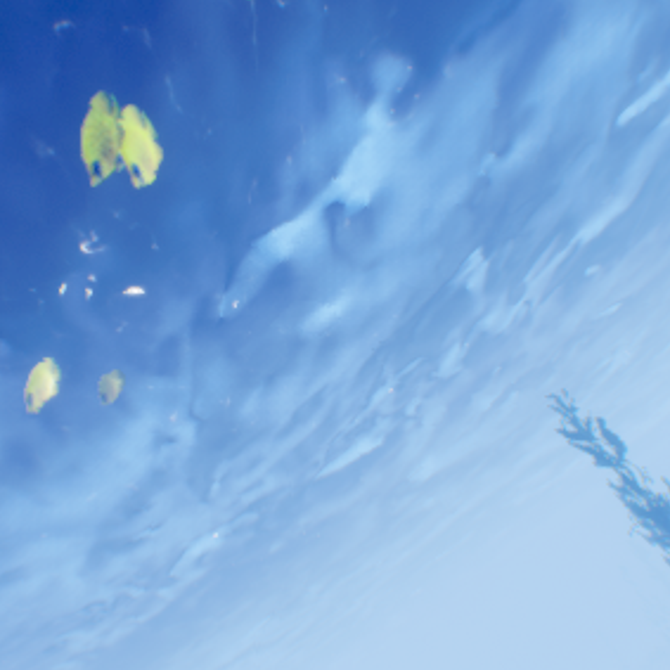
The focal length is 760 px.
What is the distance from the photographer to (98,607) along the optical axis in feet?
67.2

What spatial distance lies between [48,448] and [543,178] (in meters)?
11.6

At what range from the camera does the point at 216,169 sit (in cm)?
1022

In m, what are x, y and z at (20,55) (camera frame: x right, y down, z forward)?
(-3.16, -2.79, 7.21)

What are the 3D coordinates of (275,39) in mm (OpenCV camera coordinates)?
(-765, -3633, 9136)

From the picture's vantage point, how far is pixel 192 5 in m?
8.04

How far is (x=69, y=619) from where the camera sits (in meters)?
19.9

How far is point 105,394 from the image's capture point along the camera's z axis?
35.1 feet

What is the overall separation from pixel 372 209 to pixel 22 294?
20.9 feet

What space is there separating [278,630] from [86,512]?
25768 mm

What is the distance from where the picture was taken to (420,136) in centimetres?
1269

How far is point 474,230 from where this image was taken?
16.8 metres

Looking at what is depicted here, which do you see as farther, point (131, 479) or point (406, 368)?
point (406, 368)

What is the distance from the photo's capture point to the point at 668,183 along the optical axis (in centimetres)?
2219

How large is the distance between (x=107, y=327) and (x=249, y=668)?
36.2 m

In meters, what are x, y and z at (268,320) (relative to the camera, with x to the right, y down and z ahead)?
(-1.32, -0.29, 14.26)

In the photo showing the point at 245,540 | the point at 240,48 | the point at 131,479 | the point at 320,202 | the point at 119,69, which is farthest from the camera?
the point at 245,540

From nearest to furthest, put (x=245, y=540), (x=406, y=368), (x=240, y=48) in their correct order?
(x=240, y=48) → (x=406, y=368) → (x=245, y=540)

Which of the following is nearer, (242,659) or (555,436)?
(242,659)

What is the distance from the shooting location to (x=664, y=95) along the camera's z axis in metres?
17.4

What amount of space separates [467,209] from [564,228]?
5189mm

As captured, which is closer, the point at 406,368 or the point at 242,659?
the point at 406,368

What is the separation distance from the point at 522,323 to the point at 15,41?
19.1m
